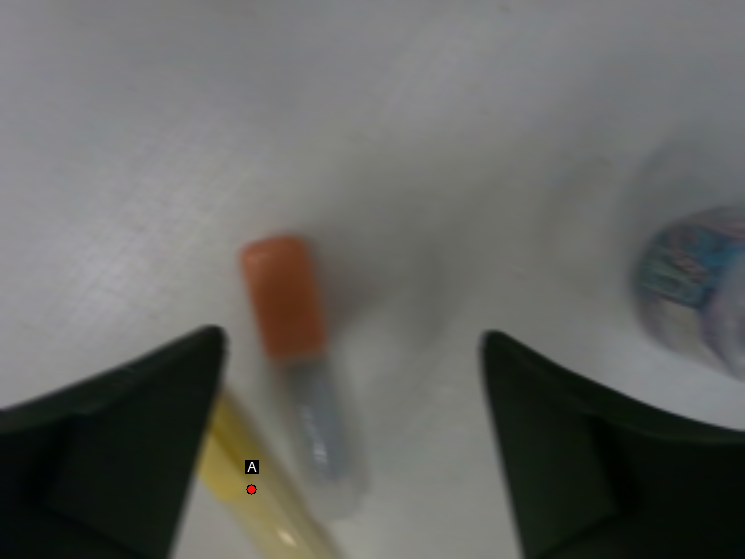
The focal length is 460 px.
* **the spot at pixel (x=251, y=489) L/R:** left
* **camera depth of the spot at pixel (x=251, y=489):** 177 mm
